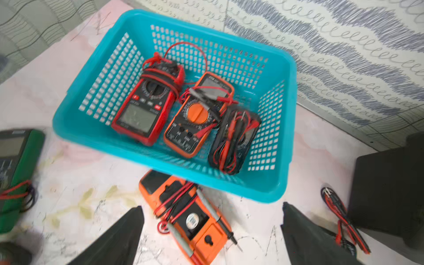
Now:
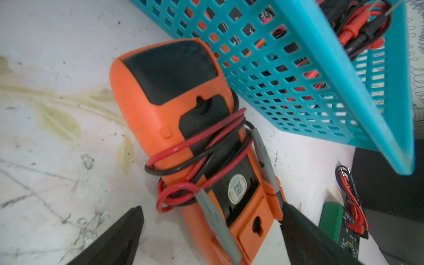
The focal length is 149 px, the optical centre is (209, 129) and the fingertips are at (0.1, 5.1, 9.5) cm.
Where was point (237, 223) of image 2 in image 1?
[194, 238]
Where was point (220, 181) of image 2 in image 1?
[180, 217]
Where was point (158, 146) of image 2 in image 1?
[154, 208]
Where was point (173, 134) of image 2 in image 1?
[157, 202]
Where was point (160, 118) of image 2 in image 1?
[153, 198]
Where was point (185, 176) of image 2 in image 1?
[164, 218]
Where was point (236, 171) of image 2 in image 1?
[190, 212]
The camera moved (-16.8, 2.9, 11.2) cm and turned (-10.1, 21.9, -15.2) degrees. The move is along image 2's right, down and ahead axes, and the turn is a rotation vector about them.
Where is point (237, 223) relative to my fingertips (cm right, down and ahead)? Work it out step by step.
In image 1: (194, 238)
Lens distortion: small
Without the rotation = (194, 238) rotated by (10.1, -21.9, 15.2) degrees = (109, 199)
Shift in x = 109 − 237 = -128 px
Pixels from centre = 109 − 209 = -100 px
Depth = (focal length × move right − pixels from centre × move ahead) / shift = (149 × (-16.8) − (-100) × 11.2) / (-128) = (-2503.2 − (-1120)) / (-128) = -1383.2 / (-128) = 10.8 cm
Right of the camera ≈ 2.0 cm
Down from the camera ≈ 6.3 cm
From the fingertips = (right, down, depth) − fingertips = (2.0, 6.3, 10.8) − (0.1, 5.1, 9.5) = (1.9, 1.2, 1.3) cm
Between the fingers? maybe
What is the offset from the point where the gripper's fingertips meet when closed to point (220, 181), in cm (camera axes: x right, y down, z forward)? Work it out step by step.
In image 1: (180, 217)
Lens distortion: small
Without the rotation = (180, 217) rotated by (10.1, -21.9, 15.2) degrees = (96, 178)
Shift in x = 96 − 220 = -124 px
Pixels from centre = 96 − 209 = -113 px
Depth = (focal length × move right − pixels from centre × move ahead) / shift = (149 × (-16.8) − (-113) × 11.2) / (-124) = (-2503.2 − (-1265.6)) / (-124) = -1237.6 / (-124) = 10.0 cm
Right of the camera ≈ 0.7 cm
Down from the camera ≈ 3.2 cm
From the fingertips = (right, down, depth) − fingertips = (0.7, 3.2, 10.0) − (0.1, 5.1, 9.5) = (0.6, -1.9, 0.5) cm
Between the fingers? maybe
